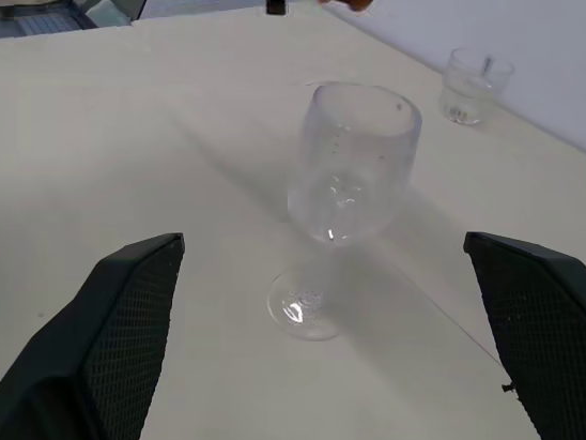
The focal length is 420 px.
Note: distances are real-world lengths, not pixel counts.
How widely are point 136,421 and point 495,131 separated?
65.6 centimetres

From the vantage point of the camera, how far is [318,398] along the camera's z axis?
0.29 m

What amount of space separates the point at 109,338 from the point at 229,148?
437 millimetres

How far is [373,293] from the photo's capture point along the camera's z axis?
365mm

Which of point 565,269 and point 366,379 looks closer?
point 565,269

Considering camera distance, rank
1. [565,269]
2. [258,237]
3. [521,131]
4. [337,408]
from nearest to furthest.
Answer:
[565,269], [337,408], [258,237], [521,131]

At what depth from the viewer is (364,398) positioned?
29.8 centimetres

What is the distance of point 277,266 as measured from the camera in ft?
1.21

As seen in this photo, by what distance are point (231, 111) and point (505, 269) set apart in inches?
19.63

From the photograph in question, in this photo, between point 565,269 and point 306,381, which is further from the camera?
point 306,381

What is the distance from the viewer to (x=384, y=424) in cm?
28.8

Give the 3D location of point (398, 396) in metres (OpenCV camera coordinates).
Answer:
(0.074, 0.124, 0.304)

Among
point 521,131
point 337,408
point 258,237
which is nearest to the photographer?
point 337,408

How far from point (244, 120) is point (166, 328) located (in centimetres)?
47.2

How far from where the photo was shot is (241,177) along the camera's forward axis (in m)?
0.45

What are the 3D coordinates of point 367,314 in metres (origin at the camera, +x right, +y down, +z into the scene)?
(0.060, 0.076, 0.350)

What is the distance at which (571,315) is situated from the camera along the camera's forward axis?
7.0 cm

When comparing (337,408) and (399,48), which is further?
(399,48)

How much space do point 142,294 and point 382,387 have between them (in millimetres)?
269

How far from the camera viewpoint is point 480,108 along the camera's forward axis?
59.8 centimetres

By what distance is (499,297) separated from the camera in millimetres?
91

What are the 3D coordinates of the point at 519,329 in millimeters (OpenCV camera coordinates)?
(44, 21, 83)
